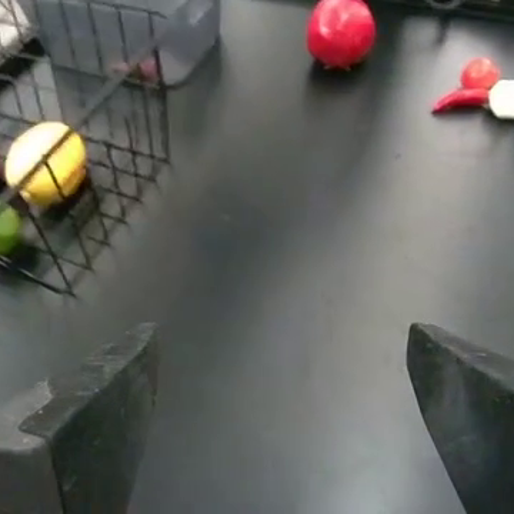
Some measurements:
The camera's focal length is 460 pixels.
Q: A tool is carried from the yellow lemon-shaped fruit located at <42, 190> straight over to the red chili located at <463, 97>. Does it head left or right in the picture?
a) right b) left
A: a
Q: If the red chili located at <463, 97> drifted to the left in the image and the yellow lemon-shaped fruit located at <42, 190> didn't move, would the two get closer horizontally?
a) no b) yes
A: b
